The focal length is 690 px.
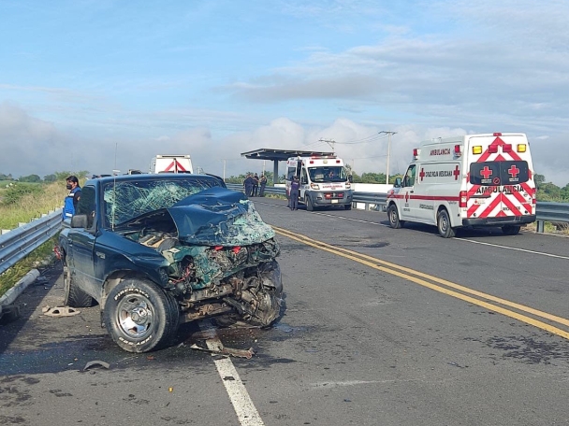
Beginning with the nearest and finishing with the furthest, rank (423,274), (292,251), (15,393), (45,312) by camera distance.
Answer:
(15,393), (45,312), (423,274), (292,251)

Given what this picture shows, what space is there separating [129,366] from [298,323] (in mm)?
2389

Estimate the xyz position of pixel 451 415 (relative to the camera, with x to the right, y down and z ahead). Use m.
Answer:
(1.21, 1.47, 4.97)

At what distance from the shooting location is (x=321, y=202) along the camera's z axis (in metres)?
31.8

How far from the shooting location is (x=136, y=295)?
6.84 meters

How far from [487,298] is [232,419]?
220 inches

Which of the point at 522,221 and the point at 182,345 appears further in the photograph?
the point at 522,221

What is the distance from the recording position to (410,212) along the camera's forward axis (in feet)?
68.1

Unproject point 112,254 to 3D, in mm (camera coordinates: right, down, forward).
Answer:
(-1796, 436, 7179)

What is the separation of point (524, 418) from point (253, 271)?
10.9ft

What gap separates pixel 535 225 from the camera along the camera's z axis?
21390 millimetres

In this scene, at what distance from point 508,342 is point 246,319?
2810mm

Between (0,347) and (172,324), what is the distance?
1.88 meters

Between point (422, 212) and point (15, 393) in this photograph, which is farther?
point (422, 212)

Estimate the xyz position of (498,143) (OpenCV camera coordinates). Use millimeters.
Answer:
(5447, -1776, 17487)

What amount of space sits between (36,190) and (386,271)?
34.8m

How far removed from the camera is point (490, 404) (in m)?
5.21

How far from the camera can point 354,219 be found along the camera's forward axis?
2669 centimetres

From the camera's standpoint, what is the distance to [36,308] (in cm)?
908

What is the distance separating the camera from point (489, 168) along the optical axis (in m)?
17.6

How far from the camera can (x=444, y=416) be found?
496cm

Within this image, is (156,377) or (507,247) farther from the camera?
(507,247)

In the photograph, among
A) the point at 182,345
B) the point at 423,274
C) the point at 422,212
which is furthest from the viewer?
the point at 422,212
